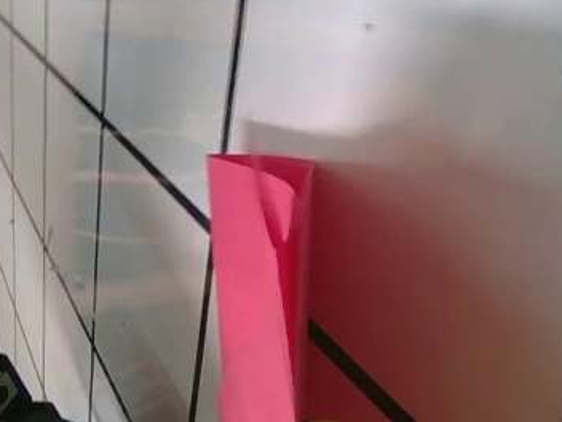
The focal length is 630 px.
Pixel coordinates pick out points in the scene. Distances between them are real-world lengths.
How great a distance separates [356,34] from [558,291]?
0.175ft

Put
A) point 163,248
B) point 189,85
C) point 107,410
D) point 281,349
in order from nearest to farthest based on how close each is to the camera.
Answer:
point 281,349 < point 189,85 < point 163,248 < point 107,410

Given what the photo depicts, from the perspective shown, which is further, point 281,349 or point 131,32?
point 131,32

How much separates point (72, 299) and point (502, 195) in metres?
0.257

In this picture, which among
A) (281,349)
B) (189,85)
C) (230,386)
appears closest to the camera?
(281,349)

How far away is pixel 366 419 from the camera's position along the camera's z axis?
0.361 feet

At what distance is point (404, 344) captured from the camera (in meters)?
0.100

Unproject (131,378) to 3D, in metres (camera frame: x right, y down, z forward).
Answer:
(-0.054, 0.061, 0.228)

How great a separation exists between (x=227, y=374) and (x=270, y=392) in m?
0.022

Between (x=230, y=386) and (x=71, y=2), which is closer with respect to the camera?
(x=230, y=386)

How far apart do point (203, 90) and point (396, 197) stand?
7.5 cm

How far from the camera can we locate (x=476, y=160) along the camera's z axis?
8.5cm

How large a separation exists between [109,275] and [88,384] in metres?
0.071

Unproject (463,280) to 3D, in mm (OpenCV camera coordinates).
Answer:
(26, 10, 89)

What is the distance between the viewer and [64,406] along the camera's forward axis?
334 millimetres

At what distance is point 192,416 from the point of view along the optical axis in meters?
0.180

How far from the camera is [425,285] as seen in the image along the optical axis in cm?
9.5

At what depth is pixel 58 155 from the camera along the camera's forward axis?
0.305m

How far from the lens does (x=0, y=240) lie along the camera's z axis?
500 millimetres

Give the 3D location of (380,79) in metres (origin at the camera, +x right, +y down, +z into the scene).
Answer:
(0.016, -0.021, 0.101)

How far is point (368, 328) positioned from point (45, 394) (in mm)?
331

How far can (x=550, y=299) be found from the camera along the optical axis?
0.077 m

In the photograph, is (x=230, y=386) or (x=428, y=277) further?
(x=230, y=386)
